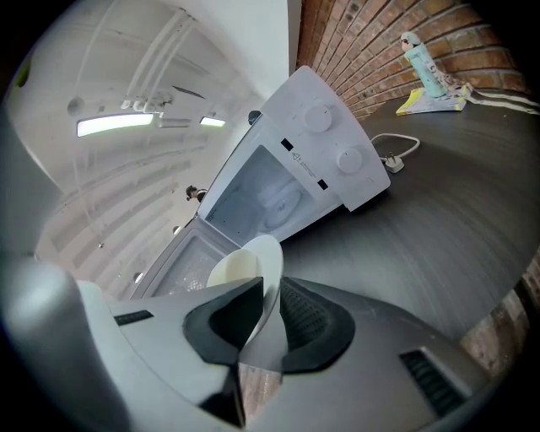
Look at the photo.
Looking at this photo, what's the depth of point x=228, y=293?
A. 7.0 centimetres B. 4.0 centimetres
Answer:
A
In this image, which is closer: point x=155, y=209 or point x=372, y=258?
A. point x=155, y=209 B. point x=372, y=258
Answer:
B
Taking point x=227, y=288 as the reference, how far behind it is point x=226, y=120 in depth?
A. 248.3 centimetres B. 170.4 centimetres C. 117.0 centimetres D. 361.8 centimetres
Answer:
D
From the camera, how far is point x=283, y=305?
A. 9.5 centimetres B. 0.9 centimetres C. 2.0 centimetres D. 4.4 centimetres
Answer:
A
